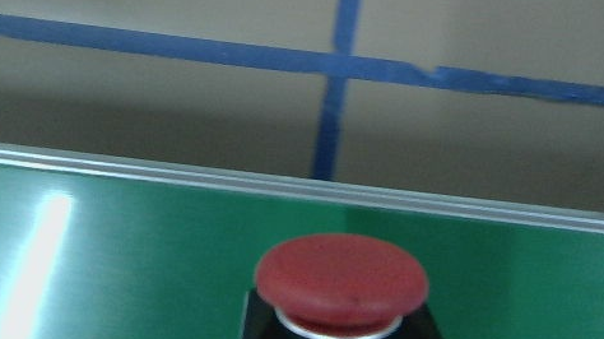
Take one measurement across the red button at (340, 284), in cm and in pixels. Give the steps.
Real span ≈ 4.0 cm
Edge pixels: (255, 284), (427, 284)
Apparent span = 427 - 255 = 172 px
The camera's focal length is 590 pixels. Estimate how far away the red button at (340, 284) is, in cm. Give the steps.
Depth = focal length × real span / apparent span = 590 × 4.0 / 172 = 13.7 cm
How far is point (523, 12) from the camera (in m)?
0.256
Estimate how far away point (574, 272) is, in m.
0.197
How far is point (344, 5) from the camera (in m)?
0.258
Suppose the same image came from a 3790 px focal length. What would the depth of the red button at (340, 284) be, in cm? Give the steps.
Depth = focal length × real span / apparent span = 3790 × 4.0 / 172 = 88.1 cm
